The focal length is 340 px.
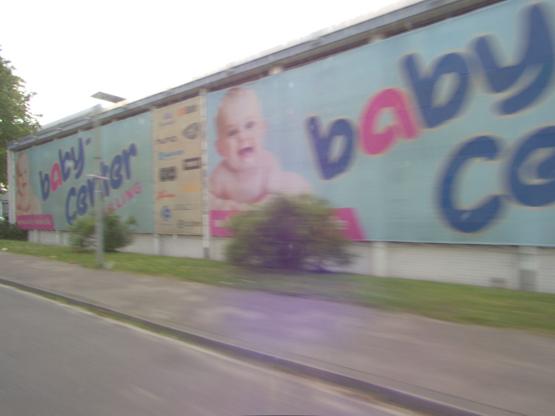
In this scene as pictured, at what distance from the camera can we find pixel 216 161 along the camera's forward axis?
48.0 ft

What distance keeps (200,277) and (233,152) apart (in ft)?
24.3

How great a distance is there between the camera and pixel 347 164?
36.4 ft

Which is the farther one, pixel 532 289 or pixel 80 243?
pixel 80 243

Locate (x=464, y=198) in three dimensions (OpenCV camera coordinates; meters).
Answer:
(5.04, -0.26, 9.13)

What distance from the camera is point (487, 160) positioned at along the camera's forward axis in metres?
8.82

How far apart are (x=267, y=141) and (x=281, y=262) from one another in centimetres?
582

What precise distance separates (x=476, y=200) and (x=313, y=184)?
496cm

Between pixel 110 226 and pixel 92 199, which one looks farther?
pixel 92 199

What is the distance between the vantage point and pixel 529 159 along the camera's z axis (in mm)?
8266

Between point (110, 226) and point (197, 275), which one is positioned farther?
point (110, 226)

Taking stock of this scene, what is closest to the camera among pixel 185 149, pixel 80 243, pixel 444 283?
pixel 444 283

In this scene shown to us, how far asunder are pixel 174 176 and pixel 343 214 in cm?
886

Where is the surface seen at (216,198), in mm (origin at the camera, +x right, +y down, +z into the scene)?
(-2615, -377, 14647)

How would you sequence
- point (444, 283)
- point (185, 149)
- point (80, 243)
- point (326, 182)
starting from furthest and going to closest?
1. point (185, 149)
2. point (80, 243)
3. point (326, 182)
4. point (444, 283)

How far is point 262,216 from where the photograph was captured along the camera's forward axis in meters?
8.28

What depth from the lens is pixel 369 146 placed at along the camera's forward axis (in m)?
10.7

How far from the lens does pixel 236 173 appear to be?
548 inches

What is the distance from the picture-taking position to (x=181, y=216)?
628 inches

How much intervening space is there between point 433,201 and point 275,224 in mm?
4625

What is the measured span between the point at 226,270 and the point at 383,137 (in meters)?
6.06

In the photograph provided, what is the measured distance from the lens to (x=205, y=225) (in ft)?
49.0

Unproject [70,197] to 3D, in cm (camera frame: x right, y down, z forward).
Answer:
(-1357, -63, 2241)
